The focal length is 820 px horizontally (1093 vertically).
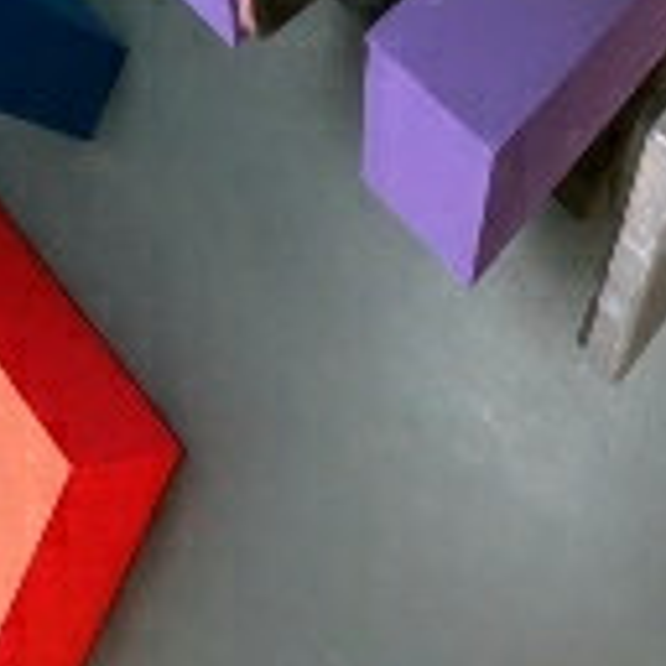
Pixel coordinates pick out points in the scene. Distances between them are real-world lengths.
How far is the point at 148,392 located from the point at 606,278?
193 mm

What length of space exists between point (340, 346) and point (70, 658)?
124mm

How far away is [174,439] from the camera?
0.273 m

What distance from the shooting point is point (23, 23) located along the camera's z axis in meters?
0.254

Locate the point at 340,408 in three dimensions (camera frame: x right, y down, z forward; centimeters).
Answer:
(0.3, 1.7, 25.0)

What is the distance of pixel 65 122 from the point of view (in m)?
0.284

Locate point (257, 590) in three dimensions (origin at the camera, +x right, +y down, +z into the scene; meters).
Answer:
(-0.024, 0.061, 0.263)

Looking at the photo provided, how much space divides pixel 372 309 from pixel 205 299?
0.199 feet

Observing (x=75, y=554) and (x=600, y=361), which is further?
(x=75, y=554)

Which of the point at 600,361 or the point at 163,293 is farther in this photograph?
the point at 163,293

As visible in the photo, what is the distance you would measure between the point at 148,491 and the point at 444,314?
0.106 m

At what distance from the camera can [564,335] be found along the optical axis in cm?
22.0

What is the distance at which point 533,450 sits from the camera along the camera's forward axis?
224 millimetres

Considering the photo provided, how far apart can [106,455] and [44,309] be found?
0.192ft

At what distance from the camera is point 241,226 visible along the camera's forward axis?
26.8cm

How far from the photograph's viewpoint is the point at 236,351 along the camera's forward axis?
268 millimetres

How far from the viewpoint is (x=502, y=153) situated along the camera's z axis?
5.37 inches

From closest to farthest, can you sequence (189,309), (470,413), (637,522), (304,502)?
(637,522) < (470,413) < (304,502) < (189,309)

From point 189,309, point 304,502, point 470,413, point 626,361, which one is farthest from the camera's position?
point 189,309

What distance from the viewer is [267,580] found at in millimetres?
261

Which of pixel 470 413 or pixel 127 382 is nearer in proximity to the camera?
pixel 470 413

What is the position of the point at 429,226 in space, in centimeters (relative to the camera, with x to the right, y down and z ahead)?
(1.9, -1.6, 15.9)
